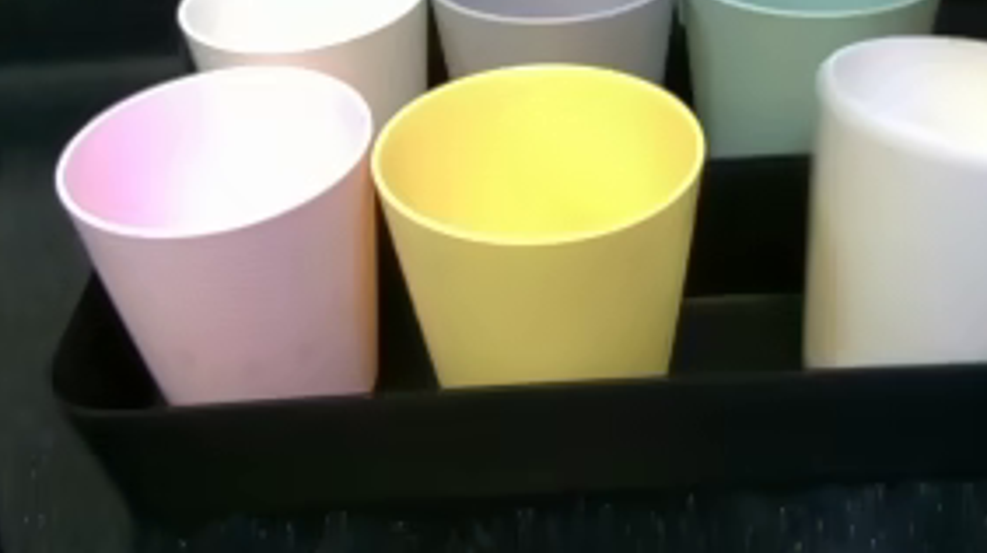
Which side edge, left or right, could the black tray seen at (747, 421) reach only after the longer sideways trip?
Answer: left
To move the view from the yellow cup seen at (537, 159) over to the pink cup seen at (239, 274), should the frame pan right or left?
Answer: left
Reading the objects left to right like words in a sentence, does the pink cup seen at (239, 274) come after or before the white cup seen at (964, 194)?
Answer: before
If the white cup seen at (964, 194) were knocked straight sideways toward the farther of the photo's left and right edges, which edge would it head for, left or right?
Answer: left
